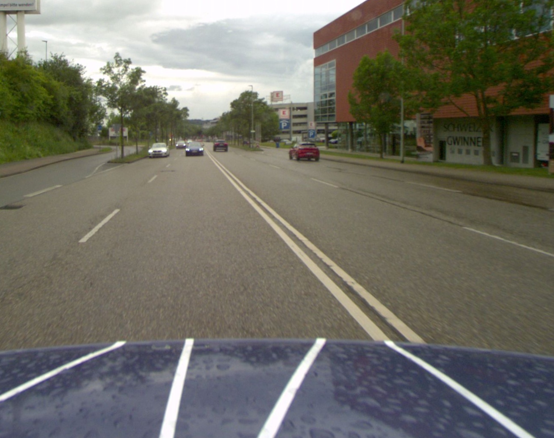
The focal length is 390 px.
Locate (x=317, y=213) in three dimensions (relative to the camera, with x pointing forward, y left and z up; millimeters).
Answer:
(9091, -790, 160)

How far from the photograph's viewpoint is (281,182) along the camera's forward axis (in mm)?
14952

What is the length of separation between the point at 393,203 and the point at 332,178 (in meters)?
6.64

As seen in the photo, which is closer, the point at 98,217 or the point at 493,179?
the point at 98,217

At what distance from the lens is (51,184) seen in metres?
14.3

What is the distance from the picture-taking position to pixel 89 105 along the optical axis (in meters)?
44.8

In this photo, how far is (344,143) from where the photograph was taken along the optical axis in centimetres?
5805

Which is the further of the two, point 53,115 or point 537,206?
point 53,115

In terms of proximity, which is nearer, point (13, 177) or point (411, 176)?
point (13, 177)

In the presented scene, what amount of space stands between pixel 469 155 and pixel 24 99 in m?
38.7

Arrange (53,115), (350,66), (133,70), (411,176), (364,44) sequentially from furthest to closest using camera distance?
(350,66)
(364,44)
(53,115)
(133,70)
(411,176)

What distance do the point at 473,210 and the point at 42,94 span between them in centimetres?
3771

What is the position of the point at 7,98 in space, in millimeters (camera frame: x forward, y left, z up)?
(25728, 21044, 8991)

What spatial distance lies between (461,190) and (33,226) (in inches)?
510

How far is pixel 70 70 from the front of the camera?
137 ft

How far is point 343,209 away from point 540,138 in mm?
26883

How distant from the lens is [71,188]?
530 inches

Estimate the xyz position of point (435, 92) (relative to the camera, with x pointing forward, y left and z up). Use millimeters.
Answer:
(19571, -7198, 6005)

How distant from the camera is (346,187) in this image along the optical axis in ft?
47.1

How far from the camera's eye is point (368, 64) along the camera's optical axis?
103ft

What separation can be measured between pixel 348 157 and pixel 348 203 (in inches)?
910

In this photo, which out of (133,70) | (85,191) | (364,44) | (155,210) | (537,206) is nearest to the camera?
(155,210)

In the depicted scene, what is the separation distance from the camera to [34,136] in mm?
30722
